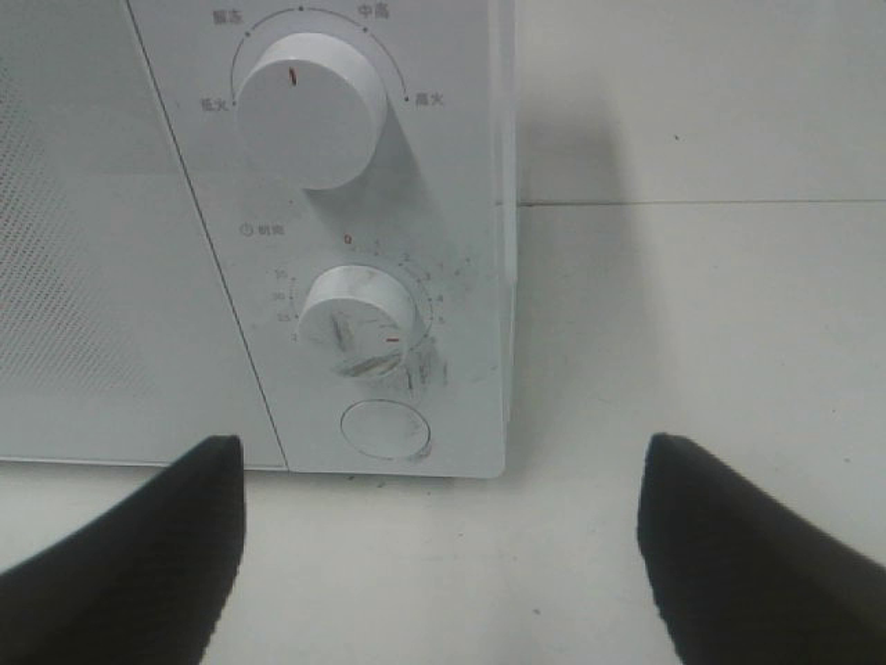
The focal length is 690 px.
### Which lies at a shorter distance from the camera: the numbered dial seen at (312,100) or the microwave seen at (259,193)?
The numbered dial

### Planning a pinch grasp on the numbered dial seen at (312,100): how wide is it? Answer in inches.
About 1.4 in

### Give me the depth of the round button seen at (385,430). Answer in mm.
About 275 mm

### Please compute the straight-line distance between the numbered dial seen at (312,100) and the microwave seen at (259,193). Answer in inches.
About 1.9 in

